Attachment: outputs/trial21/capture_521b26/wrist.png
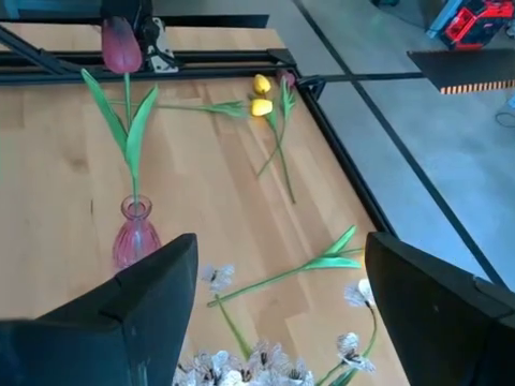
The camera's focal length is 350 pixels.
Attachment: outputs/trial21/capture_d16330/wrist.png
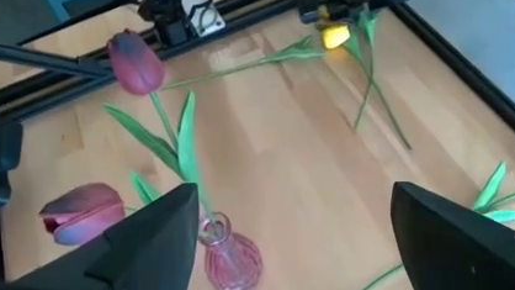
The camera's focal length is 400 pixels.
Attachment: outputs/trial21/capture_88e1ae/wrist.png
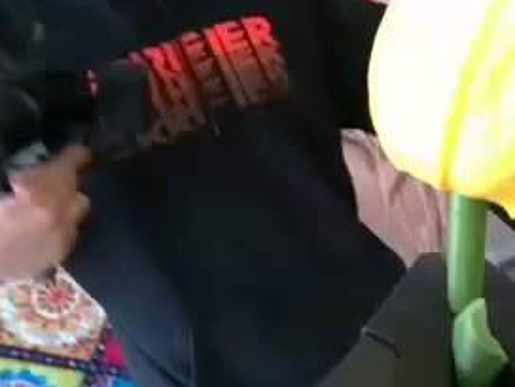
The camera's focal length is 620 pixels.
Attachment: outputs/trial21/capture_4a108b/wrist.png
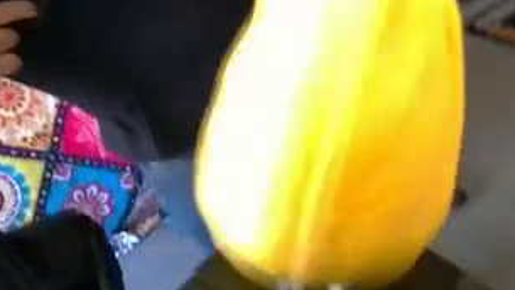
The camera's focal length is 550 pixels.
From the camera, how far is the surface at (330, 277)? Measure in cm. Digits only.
7.6
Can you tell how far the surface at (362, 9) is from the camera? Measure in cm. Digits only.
7.0
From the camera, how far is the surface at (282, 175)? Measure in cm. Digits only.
7.3
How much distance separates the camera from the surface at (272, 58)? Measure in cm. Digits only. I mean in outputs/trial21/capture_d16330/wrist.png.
68.1
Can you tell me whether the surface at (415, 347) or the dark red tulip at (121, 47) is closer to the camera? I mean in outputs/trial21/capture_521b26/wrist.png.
surface at (415, 347)
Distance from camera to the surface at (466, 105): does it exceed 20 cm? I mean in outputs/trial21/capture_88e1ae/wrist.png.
no
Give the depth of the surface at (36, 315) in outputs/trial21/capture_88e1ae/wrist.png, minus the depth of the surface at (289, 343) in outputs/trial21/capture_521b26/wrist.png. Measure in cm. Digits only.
120.5
